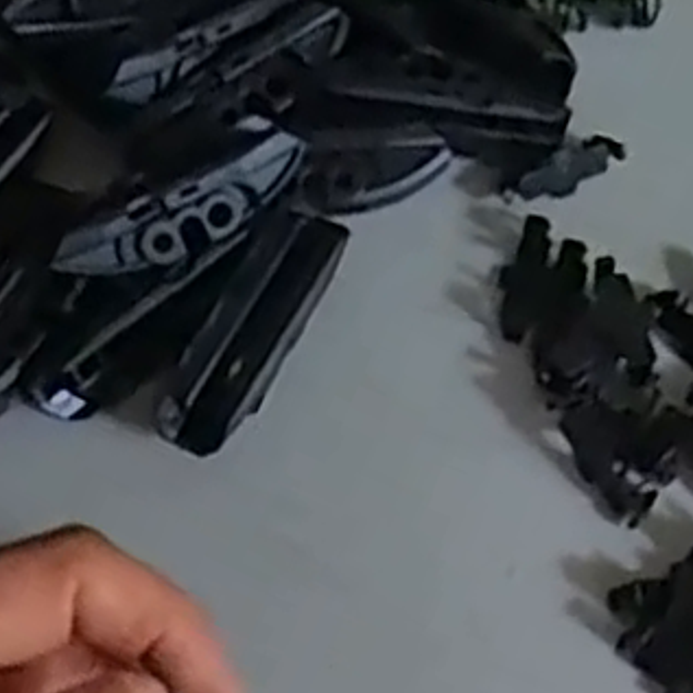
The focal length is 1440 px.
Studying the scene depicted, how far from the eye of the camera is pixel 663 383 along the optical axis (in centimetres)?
36.2

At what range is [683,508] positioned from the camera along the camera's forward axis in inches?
13.87

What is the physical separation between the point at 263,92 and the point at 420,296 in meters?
0.071

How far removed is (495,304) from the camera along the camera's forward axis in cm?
38.0

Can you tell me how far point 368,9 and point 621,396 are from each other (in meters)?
0.131

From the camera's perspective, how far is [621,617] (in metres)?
0.342

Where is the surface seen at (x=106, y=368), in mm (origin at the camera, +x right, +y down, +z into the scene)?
(-61, 6, 366)

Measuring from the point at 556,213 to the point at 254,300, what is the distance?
86 mm

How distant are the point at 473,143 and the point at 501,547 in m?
0.115

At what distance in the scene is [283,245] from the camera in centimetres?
37.3

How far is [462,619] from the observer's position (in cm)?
34.6

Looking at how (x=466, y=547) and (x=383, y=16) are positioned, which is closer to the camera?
(x=466, y=547)

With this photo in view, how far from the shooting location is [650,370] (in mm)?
362

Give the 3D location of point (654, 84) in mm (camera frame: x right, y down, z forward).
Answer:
(87, -74, 408)

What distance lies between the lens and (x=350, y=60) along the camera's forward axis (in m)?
0.391

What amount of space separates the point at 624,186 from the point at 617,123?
0.066ft

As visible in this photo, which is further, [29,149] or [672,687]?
[29,149]

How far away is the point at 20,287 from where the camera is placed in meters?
0.367

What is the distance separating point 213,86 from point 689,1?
0.143 m

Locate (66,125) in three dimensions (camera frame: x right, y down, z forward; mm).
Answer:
(-76, -60, 393)
